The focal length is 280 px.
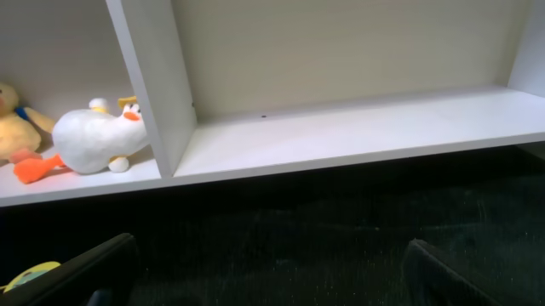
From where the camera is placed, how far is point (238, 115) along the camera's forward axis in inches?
18.80

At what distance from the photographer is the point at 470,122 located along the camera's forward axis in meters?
0.359

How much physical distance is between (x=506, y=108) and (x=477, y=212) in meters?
0.172

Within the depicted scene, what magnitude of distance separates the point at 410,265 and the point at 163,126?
277 mm

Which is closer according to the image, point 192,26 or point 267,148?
point 267,148

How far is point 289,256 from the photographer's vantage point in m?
0.310

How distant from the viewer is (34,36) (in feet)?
1.291

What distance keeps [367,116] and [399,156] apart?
0.108 m

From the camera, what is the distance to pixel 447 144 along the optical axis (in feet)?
1.041

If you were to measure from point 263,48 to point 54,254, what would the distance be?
1.340 feet

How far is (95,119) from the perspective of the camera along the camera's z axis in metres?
0.321

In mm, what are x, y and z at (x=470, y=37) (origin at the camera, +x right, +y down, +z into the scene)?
(328, -194, 454)

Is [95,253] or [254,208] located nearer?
[95,253]

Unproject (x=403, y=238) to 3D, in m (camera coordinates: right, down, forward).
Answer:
(0.149, 0.093, 0.312)

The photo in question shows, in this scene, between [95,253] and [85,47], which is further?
[85,47]

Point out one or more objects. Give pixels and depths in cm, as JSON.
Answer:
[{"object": "shelf", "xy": [341, 132], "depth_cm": 37.2}, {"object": "divider", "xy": [154, 85], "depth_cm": 29.4}]

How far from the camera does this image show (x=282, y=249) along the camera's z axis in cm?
32.0

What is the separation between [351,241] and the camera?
1.038 ft
